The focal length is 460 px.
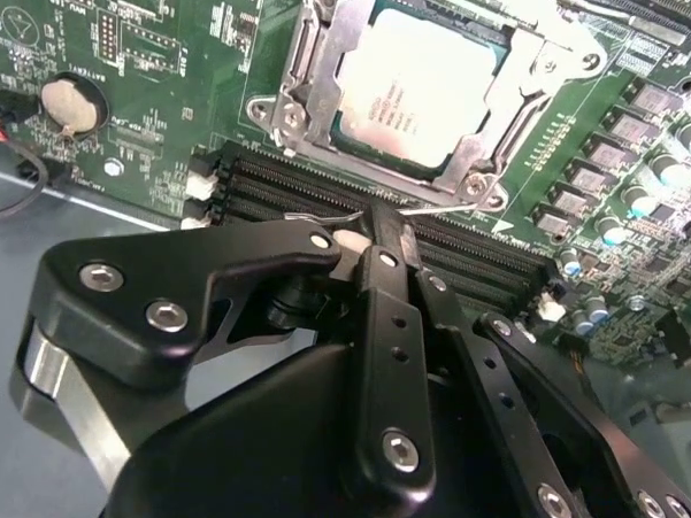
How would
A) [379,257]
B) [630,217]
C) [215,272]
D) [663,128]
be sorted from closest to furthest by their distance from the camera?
[215,272]
[379,257]
[663,128]
[630,217]

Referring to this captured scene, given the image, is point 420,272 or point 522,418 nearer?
point 522,418

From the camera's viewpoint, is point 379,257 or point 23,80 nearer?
point 379,257

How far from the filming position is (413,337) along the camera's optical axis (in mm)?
89

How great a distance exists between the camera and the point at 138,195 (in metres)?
0.197

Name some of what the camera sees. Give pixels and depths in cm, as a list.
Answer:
- coin battery (73,105): 16.5 cm
- cpu (417,85): 14.4 cm
- thin silver socket lever (458,207): 17.6 cm

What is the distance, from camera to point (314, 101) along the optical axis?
0.152 metres

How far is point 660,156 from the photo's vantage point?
0.508 feet

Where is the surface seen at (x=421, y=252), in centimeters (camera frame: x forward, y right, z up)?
(19.3, 3.2, 0.3)

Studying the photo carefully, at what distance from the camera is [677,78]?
0.139m

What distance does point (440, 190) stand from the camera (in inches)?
6.70

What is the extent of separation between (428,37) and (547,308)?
0.117 meters

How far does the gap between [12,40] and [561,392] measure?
0.675 ft

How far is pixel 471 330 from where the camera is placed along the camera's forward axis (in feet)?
0.361

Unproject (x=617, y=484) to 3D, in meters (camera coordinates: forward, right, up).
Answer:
(0.080, 0.049, -0.040)

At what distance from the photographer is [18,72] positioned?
167mm

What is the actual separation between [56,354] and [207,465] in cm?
3.1

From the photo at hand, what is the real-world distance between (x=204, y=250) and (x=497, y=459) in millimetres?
63
